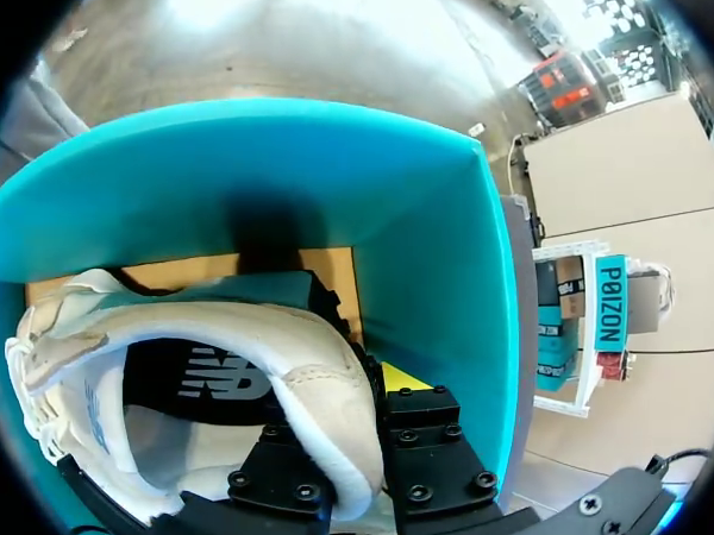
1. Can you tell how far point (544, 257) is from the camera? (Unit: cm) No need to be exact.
The camera is 93 centimetres from point (544, 257).
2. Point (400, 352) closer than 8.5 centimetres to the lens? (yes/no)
No
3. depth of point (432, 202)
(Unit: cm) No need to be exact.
I'd estimate 11 centimetres.
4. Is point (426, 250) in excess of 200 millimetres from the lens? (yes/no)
No
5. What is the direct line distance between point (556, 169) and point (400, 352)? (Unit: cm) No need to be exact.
My estimate is 214 centimetres.
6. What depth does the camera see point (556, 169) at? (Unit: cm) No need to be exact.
Roughly 139 centimetres from the viewpoint.
